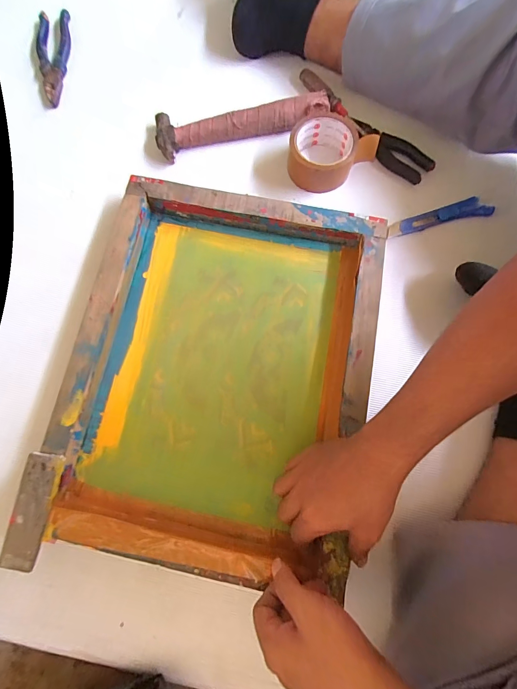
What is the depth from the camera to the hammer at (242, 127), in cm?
52.3
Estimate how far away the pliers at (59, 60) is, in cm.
59.5
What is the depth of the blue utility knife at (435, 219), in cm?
49.5
